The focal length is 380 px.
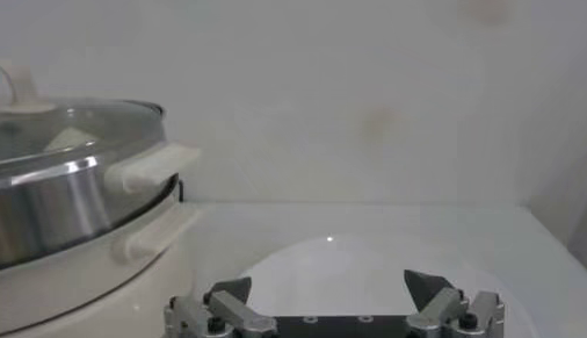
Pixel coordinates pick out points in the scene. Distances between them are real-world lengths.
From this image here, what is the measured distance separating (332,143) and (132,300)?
1.312 ft

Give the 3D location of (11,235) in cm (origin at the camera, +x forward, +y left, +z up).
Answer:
(27.1, 19.7, -4.6)

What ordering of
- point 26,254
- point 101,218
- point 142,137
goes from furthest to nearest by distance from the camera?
point 142,137 → point 101,218 → point 26,254

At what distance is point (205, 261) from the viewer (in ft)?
1.749

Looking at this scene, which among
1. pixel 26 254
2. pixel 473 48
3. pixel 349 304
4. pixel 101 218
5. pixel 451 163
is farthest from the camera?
pixel 451 163

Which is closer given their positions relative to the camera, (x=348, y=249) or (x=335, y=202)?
(x=348, y=249)

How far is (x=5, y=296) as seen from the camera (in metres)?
0.279

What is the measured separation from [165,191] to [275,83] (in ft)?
0.990

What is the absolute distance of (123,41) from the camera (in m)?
0.637

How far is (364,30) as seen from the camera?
582 mm

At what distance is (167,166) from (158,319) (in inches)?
6.58

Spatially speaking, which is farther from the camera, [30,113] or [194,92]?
[194,92]

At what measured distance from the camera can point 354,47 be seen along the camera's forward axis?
23.31 inches

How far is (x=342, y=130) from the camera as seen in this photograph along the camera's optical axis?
0.638 metres

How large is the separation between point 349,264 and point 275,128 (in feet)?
0.887

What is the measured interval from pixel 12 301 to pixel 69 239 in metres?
0.058

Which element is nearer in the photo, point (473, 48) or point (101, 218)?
point (101, 218)

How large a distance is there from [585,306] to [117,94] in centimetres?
73.9

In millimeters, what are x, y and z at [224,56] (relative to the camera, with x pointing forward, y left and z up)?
(622, 108, 177)

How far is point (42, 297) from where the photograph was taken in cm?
29.5

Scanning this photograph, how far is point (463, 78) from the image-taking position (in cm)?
58.7

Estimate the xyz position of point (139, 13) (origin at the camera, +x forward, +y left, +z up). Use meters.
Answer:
(0.617, 0.237, 0.240)

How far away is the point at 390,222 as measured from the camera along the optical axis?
604 millimetres
